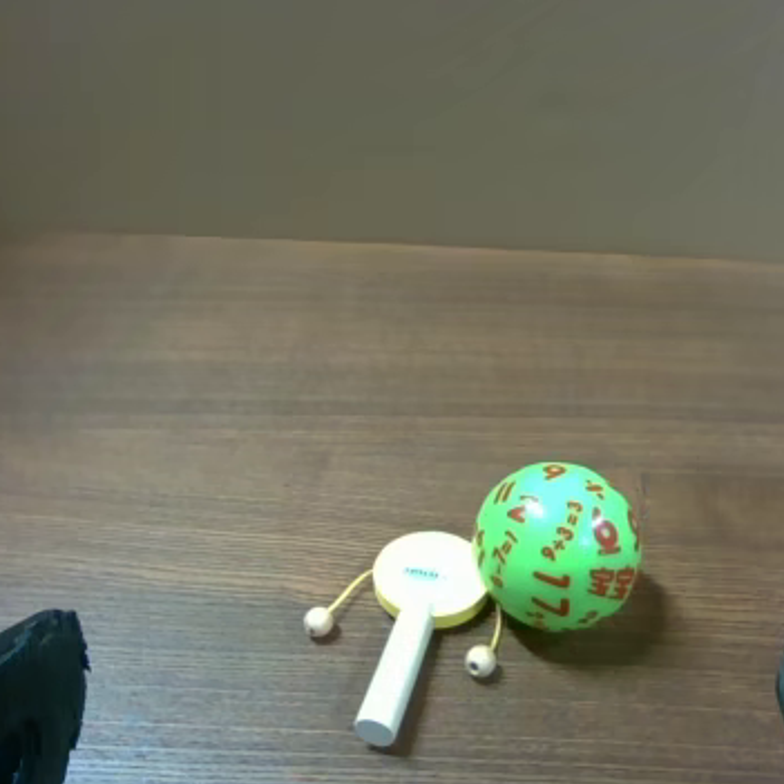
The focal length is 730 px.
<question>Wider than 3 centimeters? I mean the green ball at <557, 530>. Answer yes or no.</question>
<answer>yes</answer>
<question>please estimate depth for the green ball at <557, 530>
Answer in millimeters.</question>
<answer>about 262 millimeters</answer>
